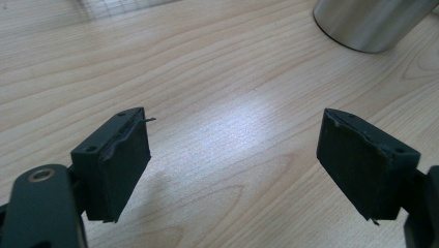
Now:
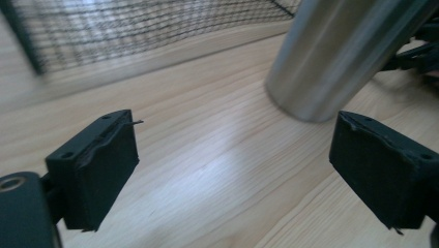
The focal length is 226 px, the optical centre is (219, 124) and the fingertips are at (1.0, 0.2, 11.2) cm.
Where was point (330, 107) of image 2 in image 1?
[388, 37]
